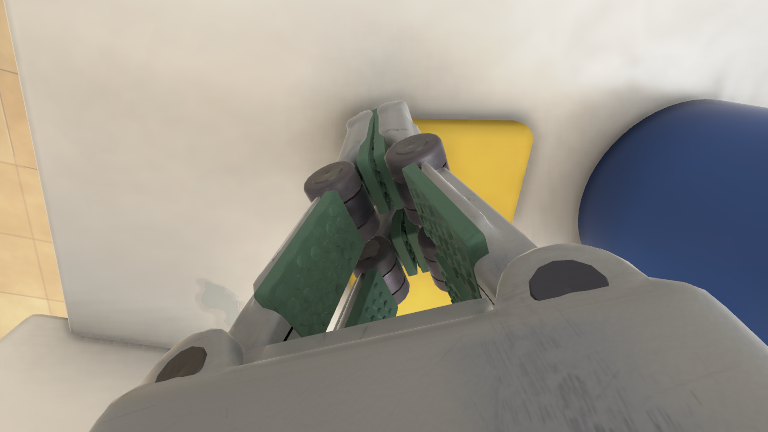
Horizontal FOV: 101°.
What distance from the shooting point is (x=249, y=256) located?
0.605 ft

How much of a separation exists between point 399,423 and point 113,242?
0.208 meters

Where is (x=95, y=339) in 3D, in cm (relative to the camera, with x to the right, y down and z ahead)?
(-18.7, 8.0, 20.6)

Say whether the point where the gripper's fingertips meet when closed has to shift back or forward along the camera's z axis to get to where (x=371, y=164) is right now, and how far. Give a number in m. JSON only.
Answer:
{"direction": "back", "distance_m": 0.035}

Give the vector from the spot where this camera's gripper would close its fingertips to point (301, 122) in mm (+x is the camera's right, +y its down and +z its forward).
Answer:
(-44, -29, 22)

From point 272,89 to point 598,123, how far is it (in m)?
0.159

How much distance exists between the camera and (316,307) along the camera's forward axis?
0.069 m

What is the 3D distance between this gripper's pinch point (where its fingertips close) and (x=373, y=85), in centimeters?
4.8

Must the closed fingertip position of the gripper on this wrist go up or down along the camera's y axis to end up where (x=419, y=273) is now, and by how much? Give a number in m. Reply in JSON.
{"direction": "down", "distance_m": 0.048}

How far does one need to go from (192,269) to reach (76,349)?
9.5cm

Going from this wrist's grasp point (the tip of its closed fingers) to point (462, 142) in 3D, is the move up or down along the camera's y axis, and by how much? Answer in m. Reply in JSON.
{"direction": "up", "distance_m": 0.019}

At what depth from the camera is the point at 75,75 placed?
0.444ft

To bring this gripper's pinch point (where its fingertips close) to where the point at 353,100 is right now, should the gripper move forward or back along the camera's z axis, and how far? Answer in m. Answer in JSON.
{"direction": "forward", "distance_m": 0.019}

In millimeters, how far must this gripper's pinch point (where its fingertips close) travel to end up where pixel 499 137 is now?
56

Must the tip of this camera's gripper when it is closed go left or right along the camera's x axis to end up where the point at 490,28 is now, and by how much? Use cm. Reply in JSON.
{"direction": "right", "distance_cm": 4.1}

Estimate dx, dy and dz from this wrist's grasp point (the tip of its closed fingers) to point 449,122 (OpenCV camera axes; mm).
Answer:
(26, -29, 20)

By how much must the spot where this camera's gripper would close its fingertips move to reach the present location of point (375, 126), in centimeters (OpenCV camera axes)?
(-0.8, -1.6, -1.8)

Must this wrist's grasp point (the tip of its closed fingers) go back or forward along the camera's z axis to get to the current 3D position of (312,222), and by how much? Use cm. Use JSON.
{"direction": "back", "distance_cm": 5.5}

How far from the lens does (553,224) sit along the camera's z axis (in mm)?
187

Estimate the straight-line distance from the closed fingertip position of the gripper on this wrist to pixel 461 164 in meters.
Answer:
0.041
